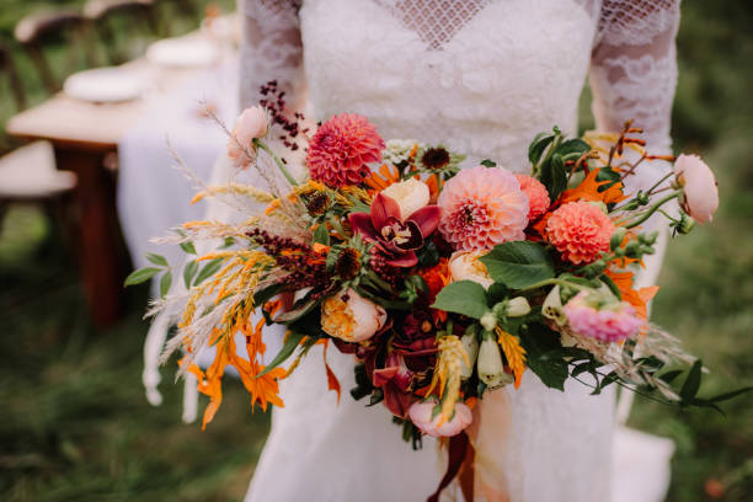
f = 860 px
Depth to the wooden table at (95, 185), please. Answer in metres.
2.86 meters
In the real world, how long is the white plate at (106, 85) (metres)?
0.28 meters
How much distance lies between the wooden table at (95, 185) and the white plate at (106, 85), point to point (metres)?
0.35 meters
